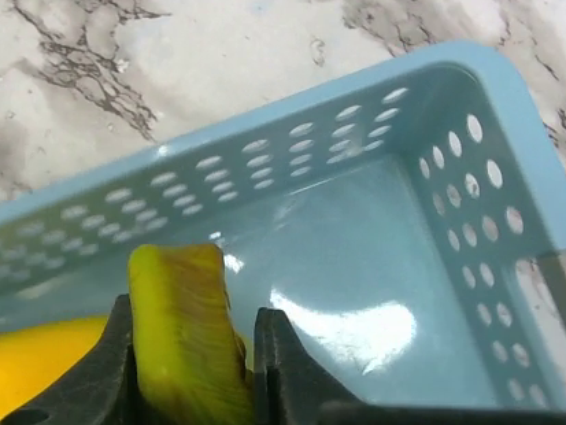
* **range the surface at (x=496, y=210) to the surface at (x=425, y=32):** 107 mm
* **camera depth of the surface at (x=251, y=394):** 87 mm
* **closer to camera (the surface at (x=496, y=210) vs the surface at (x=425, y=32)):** the surface at (x=496, y=210)
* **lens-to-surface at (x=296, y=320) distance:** 225 mm
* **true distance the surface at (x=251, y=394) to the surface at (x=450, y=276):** 156 mm
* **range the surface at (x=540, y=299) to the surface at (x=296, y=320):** 99 mm
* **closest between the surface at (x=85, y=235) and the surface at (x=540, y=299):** the surface at (x=85, y=235)
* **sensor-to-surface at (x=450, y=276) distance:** 226 mm
